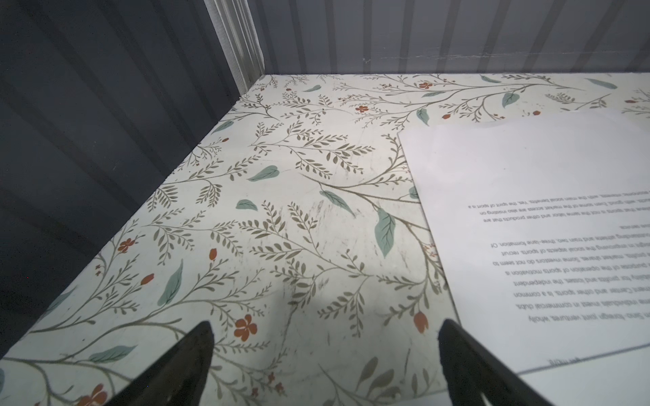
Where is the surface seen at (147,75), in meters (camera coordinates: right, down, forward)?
(-0.207, -0.138, 0.264)

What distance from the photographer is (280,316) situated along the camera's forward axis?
0.146 meters

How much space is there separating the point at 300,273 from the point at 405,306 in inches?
2.83

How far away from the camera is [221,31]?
1.169 feet

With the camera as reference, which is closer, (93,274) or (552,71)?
(93,274)

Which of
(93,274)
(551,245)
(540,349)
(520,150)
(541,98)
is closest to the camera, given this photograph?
(540,349)

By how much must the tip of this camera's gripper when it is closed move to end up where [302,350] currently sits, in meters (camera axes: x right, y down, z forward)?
(-0.013, 0.029, 0.039)

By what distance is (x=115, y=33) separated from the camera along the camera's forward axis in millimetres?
233

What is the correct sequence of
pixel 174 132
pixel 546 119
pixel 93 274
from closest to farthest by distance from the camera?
pixel 93 274 → pixel 546 119 → pixel 174 132

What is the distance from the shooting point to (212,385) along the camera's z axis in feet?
0.420

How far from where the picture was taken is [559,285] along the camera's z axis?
0.137m

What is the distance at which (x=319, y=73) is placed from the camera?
41.0 cm

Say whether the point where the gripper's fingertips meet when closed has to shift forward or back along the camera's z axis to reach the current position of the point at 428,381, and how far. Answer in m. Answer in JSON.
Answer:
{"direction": "forward", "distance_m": 0.023}

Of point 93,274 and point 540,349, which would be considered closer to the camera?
point 540,349

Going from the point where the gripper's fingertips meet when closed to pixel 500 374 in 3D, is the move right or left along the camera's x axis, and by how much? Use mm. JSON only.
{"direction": "right", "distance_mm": 51}

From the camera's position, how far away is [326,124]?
0.273m

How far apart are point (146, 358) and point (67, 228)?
0.162m

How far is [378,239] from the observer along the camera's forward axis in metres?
0.171

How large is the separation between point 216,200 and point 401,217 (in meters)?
0.169

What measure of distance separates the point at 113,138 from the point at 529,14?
0.505m

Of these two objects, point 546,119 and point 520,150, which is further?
point 546,119

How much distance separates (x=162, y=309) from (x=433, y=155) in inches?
9.90

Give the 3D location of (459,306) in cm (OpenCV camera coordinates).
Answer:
(8.1, 5.8, 13.7)

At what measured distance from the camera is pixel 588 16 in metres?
0.271

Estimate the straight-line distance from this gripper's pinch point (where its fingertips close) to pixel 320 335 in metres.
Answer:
0.049

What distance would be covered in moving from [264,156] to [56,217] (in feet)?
0.626

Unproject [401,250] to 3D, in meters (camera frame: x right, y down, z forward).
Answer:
(0.055, 0.032, 0.164)
